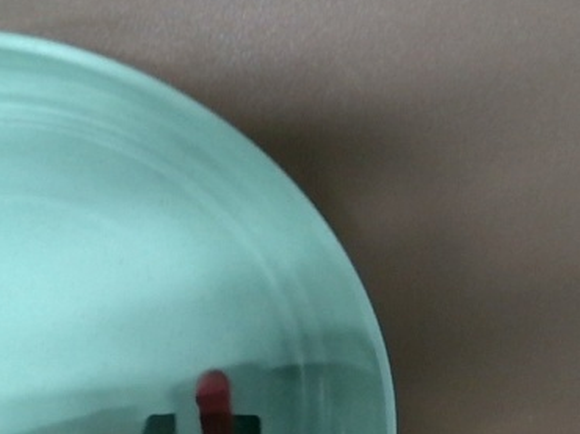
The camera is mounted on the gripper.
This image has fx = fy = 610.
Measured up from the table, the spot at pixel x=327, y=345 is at 1.5 centimeters.
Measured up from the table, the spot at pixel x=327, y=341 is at 1.6 centimeters.
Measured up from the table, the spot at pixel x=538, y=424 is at 0.0 centimeters.
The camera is 15.3 centimeters above the table.
